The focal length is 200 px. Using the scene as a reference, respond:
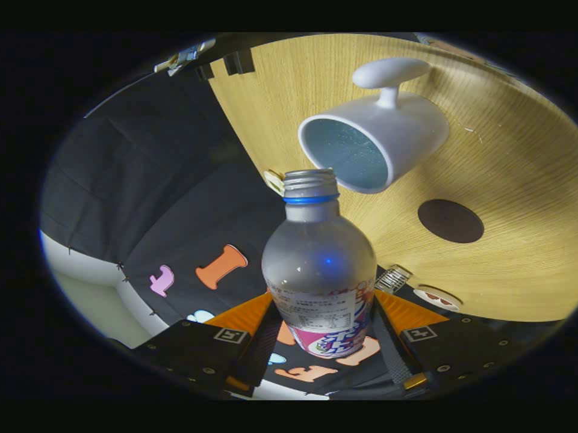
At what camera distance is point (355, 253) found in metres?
0.09

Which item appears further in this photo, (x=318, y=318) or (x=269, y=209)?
(x=269, y=209)

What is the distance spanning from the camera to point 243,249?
2.215ft

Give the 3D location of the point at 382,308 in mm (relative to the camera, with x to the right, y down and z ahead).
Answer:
(55, 65, 98)

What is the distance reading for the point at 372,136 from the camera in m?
0.07

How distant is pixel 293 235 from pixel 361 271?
4.0cm

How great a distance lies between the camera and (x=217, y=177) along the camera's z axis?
736 mm

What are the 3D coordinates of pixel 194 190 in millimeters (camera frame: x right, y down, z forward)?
(-380, -119, 724)

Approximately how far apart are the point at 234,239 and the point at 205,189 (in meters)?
0.26

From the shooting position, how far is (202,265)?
2.171 ft

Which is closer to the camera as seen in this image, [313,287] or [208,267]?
[313,287]

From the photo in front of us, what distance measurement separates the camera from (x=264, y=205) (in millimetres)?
710

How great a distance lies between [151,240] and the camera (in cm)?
68.5

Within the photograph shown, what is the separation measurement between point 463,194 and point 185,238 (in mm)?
799

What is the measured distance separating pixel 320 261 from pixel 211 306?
0.72 meters

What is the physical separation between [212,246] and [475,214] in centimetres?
72.8

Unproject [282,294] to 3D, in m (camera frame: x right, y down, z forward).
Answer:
(-0.004, 0.047, 0.096)

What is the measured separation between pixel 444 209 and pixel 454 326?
0.15 meters

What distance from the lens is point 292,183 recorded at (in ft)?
0.32

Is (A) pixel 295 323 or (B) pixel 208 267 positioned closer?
(A) pixel 295 323

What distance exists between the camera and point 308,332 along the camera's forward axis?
4.00 inches
